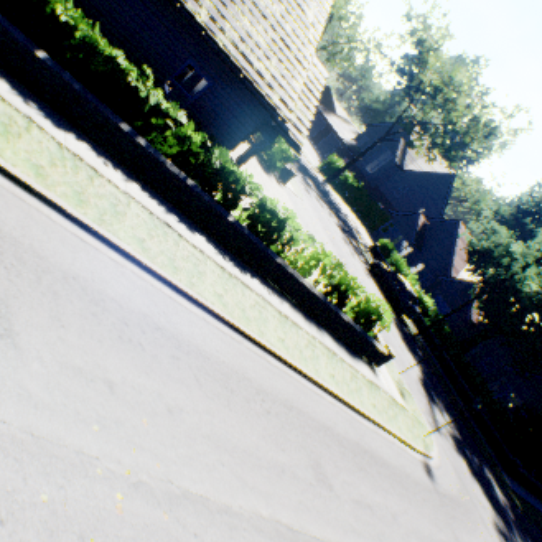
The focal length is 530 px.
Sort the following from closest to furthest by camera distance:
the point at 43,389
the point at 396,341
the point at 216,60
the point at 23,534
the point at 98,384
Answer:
the point at 23,534
the point at 43,389
the point at 98,384
the point at 216,60
the point at 396,341

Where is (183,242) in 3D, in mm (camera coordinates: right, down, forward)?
(-2169, -726, 12706)

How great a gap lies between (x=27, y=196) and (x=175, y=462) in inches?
192

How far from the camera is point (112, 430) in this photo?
7099 millimetres

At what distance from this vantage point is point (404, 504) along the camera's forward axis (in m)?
15.1

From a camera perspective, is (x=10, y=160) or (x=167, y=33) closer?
(x=10, y=160)

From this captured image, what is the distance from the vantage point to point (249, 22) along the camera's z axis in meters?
14.9

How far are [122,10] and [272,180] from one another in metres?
16.5

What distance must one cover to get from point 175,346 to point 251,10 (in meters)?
10.5

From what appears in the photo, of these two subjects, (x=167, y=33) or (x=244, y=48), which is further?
(x=244, y=48)

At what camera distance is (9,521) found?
5.16m

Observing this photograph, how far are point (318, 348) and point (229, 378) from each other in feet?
20.8

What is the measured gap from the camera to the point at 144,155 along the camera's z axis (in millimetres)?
12566

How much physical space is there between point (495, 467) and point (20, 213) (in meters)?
29.4

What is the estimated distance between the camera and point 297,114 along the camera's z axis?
56.3 ft

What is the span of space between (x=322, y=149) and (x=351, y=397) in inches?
2325

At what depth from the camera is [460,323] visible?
1891 inches

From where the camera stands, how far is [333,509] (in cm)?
1134

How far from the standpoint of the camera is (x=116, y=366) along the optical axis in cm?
793

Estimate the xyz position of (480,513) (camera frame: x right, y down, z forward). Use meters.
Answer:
(7.67, 8.91, 21.59)

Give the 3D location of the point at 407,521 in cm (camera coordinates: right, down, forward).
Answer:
(339, 630, 1456)

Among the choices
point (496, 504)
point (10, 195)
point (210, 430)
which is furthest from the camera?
point (496, 504)

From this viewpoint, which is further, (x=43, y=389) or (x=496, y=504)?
(x=496, y=504)
